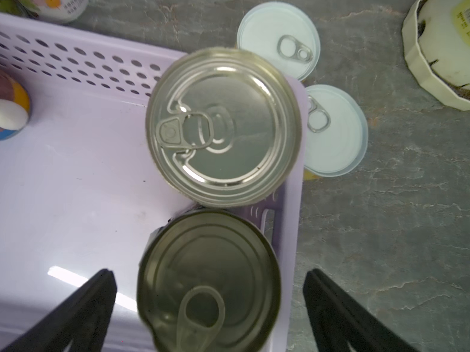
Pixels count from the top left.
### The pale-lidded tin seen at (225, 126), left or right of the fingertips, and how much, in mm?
9 mm right

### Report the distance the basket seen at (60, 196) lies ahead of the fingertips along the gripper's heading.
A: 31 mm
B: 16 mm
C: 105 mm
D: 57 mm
C

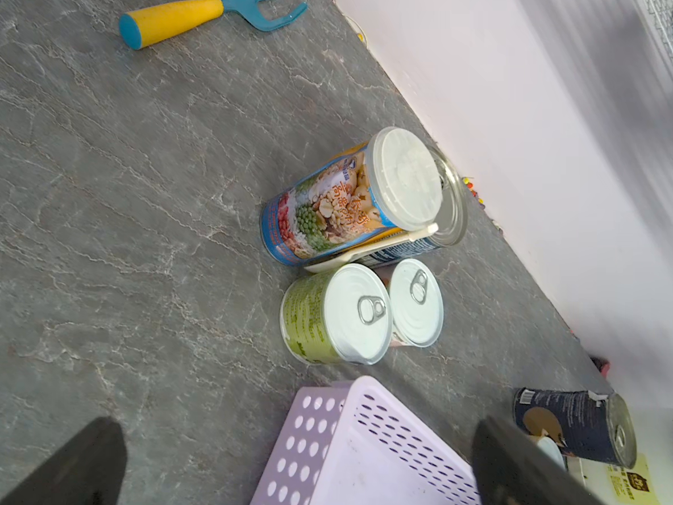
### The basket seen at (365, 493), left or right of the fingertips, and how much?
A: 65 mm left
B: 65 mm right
B

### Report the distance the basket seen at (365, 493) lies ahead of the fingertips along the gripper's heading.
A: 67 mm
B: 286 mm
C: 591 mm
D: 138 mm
D

